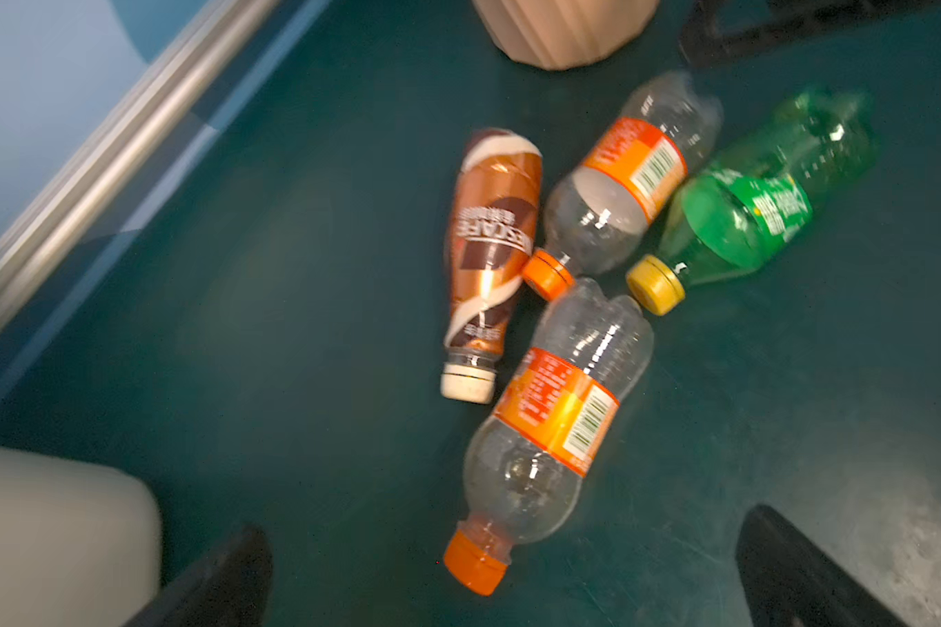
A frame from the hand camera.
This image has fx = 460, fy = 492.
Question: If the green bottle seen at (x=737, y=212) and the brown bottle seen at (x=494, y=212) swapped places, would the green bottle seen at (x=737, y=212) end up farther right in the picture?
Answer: no

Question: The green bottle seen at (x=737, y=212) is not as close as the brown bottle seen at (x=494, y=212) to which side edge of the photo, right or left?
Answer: left

